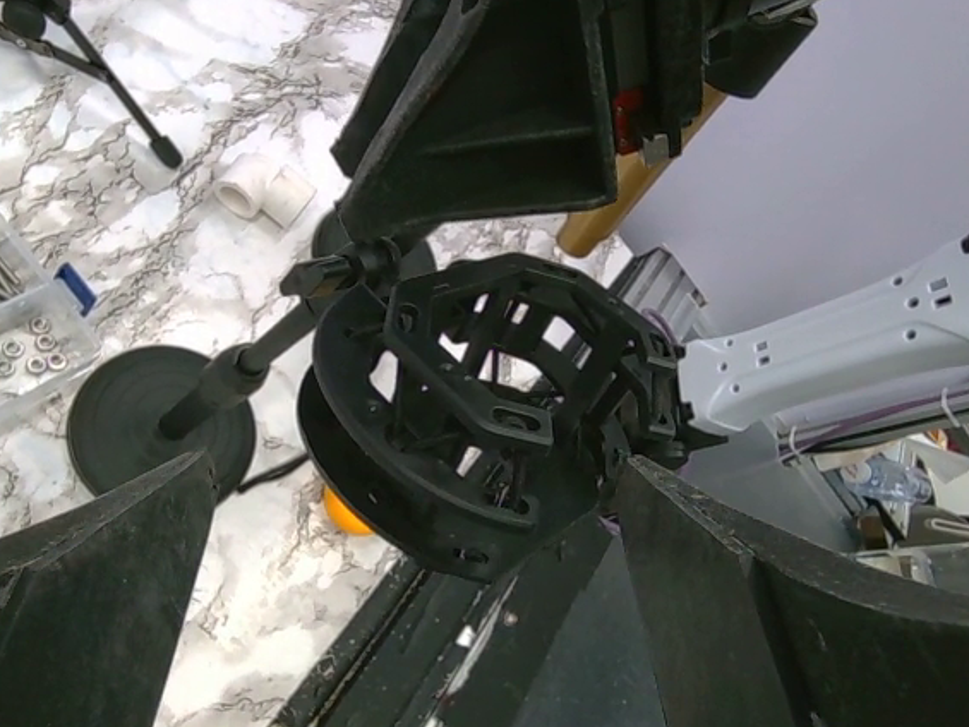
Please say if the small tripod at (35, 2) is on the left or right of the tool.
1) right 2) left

2

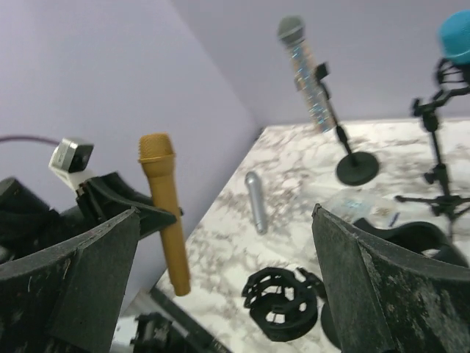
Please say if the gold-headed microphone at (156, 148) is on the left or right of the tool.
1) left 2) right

1

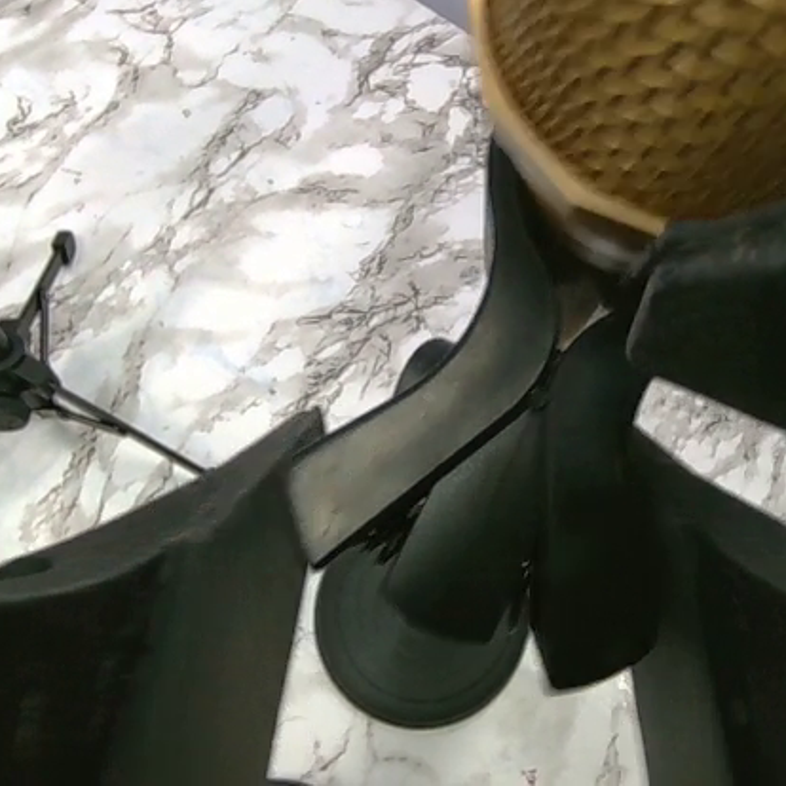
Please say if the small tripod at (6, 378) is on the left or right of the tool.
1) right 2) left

2

